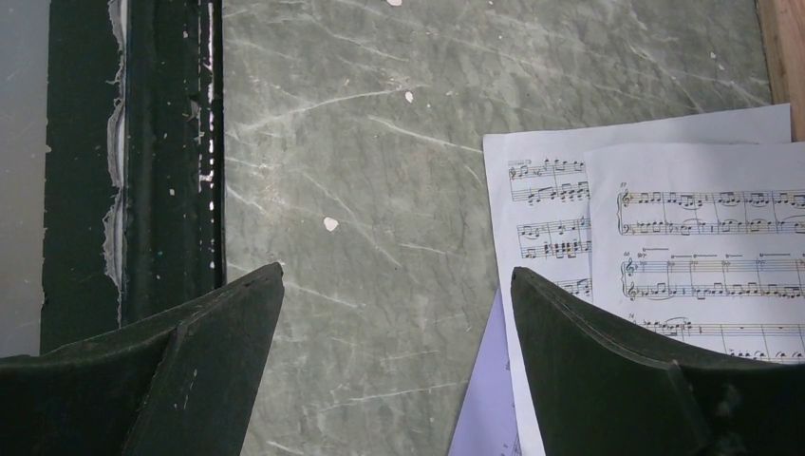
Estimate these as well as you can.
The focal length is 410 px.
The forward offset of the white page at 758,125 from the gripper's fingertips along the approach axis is 6.0 inches.
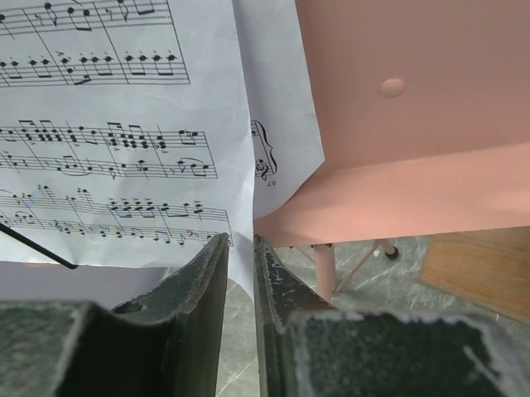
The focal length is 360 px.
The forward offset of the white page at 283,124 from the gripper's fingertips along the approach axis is 1.0 inches.
